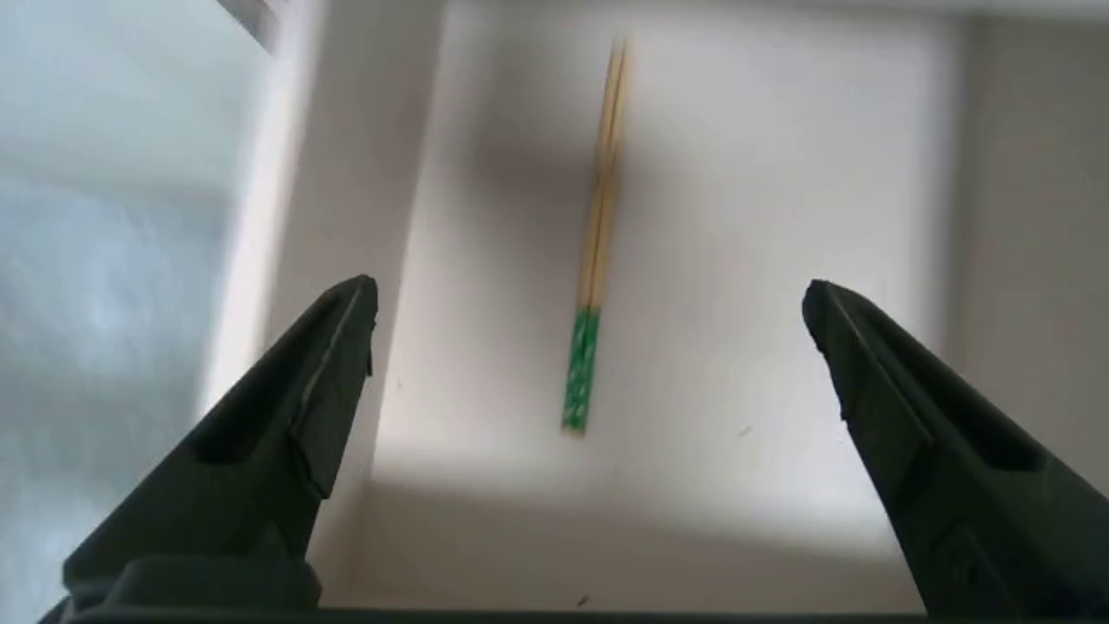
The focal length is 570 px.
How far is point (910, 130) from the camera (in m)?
0.325
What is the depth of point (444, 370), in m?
0.334
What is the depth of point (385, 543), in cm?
33.4
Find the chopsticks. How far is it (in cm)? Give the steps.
Location: (591, 260)
Opposite edges: (572, 432), (624, 40)
Size in the image = √((624 - 572)² + (432 - 40)²) = 395 px
Physical size ≈ 23.6 cm
Distance from the camera = focal length × physical size / size in the image = 570 × 23.6 / 395 = 34.1 cm
